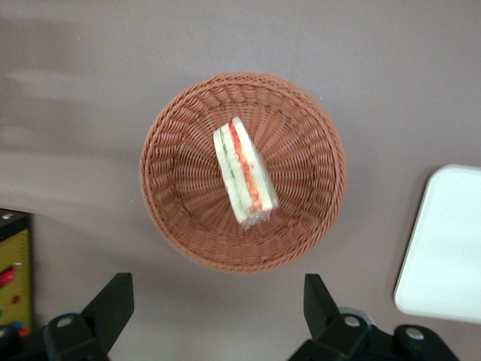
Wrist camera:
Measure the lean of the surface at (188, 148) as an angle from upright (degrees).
about 87 degrees
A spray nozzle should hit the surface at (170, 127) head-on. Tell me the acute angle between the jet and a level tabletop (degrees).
about 27 degrees
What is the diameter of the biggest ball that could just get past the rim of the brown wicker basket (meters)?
about 0.273 m
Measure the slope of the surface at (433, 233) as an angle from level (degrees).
about 0 degrees
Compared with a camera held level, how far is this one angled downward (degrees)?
about 76 degrees
